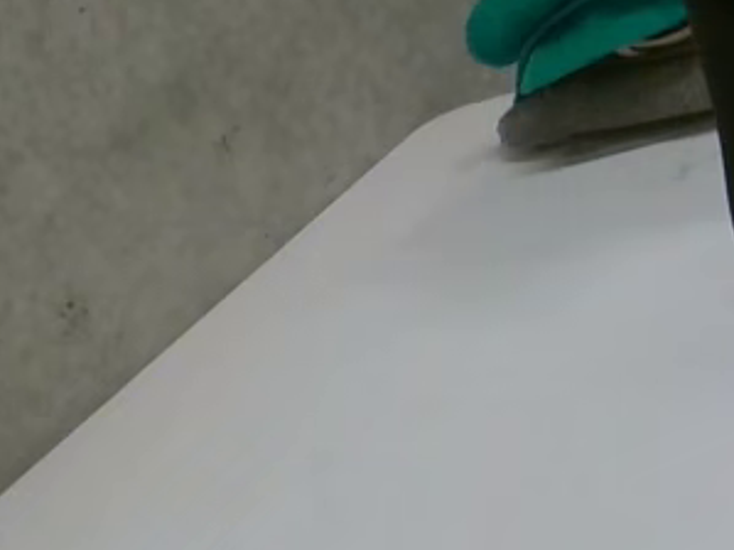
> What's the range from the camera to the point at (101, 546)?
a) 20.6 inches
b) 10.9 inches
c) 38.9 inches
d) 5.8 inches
a
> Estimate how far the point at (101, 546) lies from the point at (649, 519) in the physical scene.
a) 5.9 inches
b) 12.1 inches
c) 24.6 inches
b
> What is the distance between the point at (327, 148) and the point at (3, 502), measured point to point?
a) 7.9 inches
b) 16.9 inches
b
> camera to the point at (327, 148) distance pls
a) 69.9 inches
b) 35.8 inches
b
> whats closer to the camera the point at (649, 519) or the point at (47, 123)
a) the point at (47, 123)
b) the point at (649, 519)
b
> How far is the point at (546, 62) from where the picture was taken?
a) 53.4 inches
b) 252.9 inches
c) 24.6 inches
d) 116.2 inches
c
